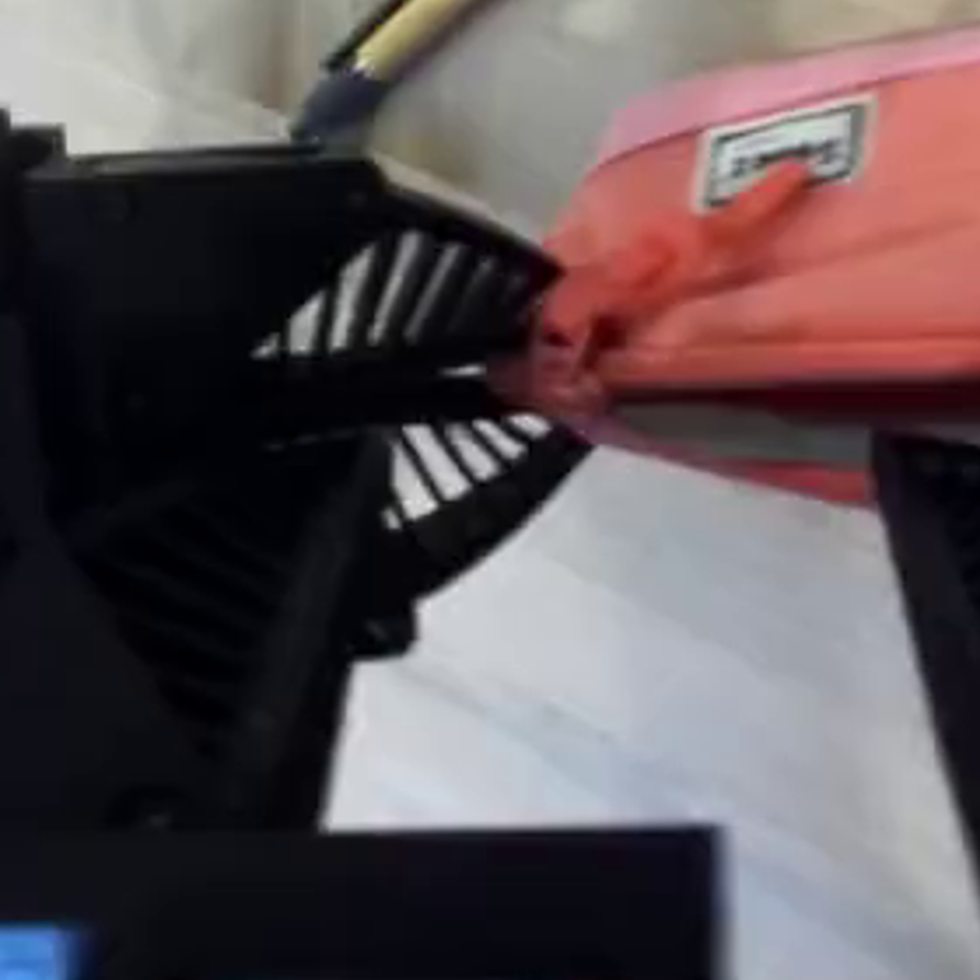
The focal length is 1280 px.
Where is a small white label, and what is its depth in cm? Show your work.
Position in the image: (820, 134)
Endpoints: (698, 170), (869, 135)
Apparent size = √((869 − 698)² + (170 − 135)²) = 175 px
True size ≈ 3.4 cm
Depth = focal length × true size ÷ apparent size = 1280 × 3.4 ÷ 175 = 24.9 cm
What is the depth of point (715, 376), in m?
0.198
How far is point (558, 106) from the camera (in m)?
0.315
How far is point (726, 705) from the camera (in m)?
0.347
